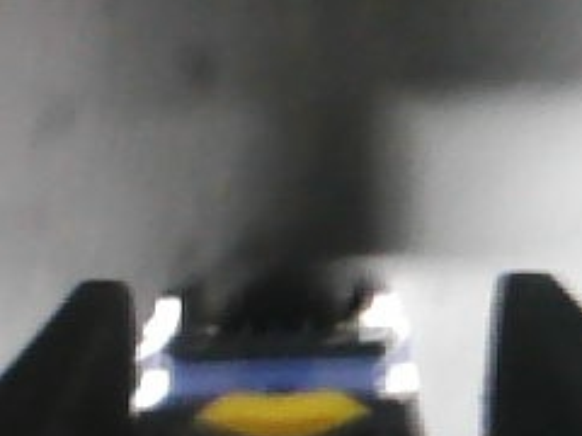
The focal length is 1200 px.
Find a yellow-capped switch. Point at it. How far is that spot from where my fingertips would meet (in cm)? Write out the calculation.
Where the fingertips would meet: pixel (319, 362), depth ≈ 12.0 cm
Yellow-capped switch: pixel (275, 417), depth ≈ 11.6 cm
Ahead = object depth - fingertip depth = 11.6 - 12.0 = -0.4 cm
Right of the fingertips ≈ -0.4 cm
Down from the fingertips ≈ 0.4 cm
Total distance = √(ahead² + right² + down²) = √((-0.4)² + (-0.4)² + 0.4²) = 0.7 cm
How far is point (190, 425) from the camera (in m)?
0.114
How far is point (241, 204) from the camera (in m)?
0.150
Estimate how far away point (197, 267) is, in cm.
15.1
